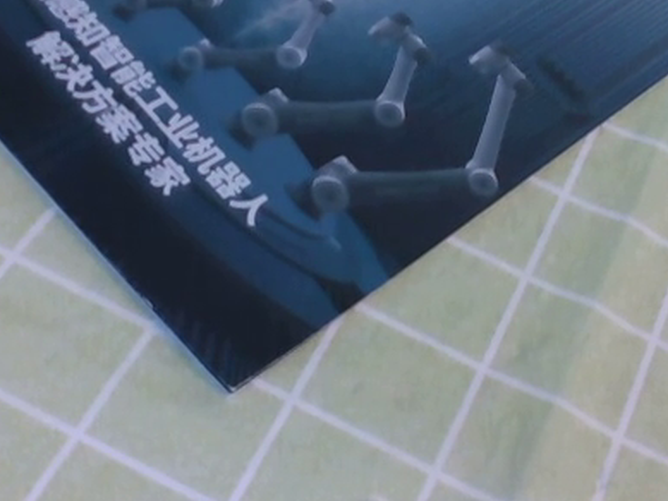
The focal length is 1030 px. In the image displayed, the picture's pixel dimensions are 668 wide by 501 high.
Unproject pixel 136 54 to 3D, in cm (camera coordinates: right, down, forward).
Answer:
(-6.9, -6.8, 36.7)

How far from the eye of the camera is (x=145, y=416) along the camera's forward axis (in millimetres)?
300

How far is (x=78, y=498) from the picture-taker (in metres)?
0.28

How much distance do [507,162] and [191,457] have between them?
0.16 meters

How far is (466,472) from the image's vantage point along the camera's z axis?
0.31 meters

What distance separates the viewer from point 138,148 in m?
0.35

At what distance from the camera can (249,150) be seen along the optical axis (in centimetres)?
35.3

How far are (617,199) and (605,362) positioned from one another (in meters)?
0.07

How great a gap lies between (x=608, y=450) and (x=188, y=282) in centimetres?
14.1

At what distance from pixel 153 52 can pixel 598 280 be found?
0.570ft

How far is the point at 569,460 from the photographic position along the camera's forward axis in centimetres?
31.3

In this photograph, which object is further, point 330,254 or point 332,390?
point 330,254

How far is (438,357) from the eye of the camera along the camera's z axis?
0.33m

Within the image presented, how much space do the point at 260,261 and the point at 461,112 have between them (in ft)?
0.33

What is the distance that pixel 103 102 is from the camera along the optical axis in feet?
1.16

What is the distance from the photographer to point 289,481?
296 millimetres

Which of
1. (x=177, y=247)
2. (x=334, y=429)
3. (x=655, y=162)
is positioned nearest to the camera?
(x=334, y=429)

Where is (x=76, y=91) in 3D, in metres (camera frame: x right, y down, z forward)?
(-0.086, -0.053, 0.355)

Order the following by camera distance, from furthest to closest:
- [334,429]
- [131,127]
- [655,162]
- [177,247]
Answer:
1. [655,162]
2. [131,127]
3. [177,247]
4. [334,429]

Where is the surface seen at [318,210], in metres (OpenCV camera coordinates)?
(-0.005, -0.013, 0.345)

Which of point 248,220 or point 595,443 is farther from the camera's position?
point 248,220

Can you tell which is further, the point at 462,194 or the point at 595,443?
the point at 462,194

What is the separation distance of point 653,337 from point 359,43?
5.91 inches
